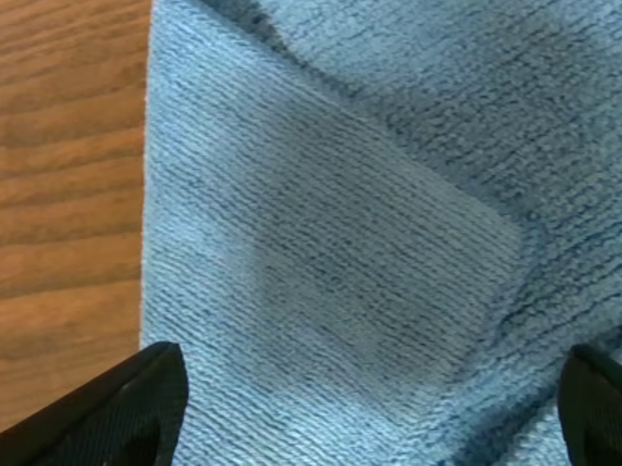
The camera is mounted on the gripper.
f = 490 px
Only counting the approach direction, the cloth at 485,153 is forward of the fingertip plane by 5.5 cm.
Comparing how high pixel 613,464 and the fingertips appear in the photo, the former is lower.
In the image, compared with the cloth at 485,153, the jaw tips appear lower.
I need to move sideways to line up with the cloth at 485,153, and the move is 3.3 cm to the right.
